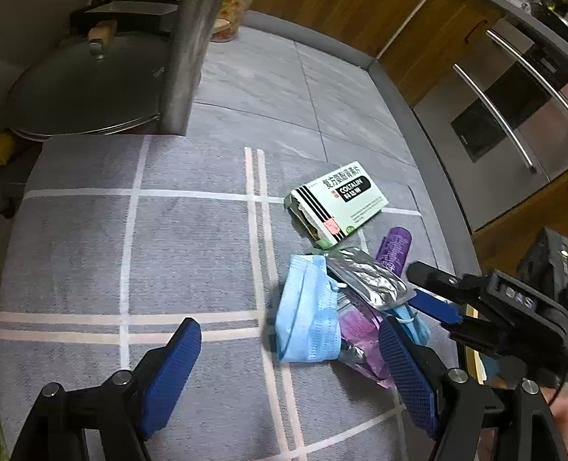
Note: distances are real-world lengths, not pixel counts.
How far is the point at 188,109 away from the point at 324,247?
0.207m

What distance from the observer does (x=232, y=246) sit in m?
0.245

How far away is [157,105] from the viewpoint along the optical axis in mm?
286

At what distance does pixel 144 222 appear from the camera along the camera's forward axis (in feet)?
0.717

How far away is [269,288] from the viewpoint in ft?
0.789

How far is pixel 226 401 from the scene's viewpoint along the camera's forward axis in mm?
177

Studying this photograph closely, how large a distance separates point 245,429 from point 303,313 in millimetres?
105

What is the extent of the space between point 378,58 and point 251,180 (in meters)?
1.386

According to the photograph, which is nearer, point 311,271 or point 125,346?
point 125,346

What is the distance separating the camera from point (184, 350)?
3.72 inches

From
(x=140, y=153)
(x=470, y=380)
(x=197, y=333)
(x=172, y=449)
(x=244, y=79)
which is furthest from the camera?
(x=244, y=79)

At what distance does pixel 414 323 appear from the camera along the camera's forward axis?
224mm

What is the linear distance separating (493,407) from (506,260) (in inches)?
30.21

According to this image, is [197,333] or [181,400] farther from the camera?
[181,400]

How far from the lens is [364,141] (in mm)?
873

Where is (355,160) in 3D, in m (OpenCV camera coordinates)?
(0.214, -0.214, 0.794)

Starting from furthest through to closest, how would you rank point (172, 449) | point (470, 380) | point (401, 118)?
point (401, 118) → point (172, 449) → point (470, 380)

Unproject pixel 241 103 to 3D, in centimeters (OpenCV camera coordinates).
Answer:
(-11.9, -36.2, 71.9)

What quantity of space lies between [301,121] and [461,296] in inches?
28.68

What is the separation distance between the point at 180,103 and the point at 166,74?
0.125 feet

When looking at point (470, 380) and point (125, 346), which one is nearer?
point (470, 380)

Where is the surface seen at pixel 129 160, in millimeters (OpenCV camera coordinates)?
(-154, -72, 238)

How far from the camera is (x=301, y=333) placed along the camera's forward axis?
7.58 inches
